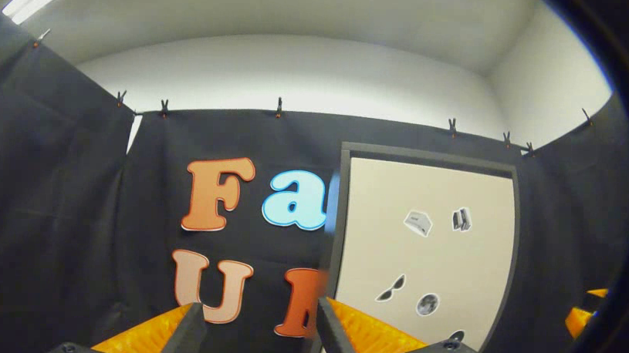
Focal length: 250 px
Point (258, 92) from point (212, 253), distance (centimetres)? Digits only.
108.7

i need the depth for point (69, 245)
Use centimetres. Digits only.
48.3

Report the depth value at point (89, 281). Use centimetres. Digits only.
52.4

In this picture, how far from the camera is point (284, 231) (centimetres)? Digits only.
78.6

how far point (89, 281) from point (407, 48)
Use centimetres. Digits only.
258.6

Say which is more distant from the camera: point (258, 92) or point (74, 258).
point (258, 92)

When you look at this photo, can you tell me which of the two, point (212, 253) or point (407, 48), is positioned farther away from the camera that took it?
point (407, 48)

